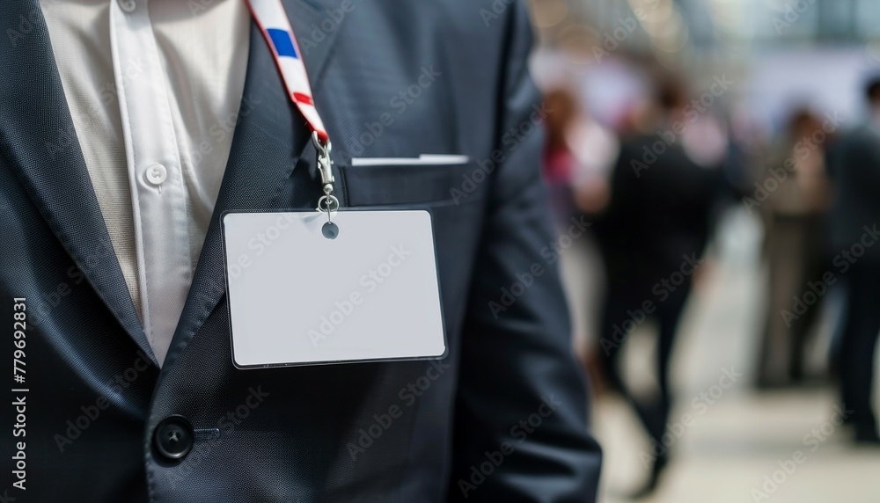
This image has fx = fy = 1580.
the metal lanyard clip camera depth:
0.785m
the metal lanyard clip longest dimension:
0.046m
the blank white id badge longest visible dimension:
0.103m
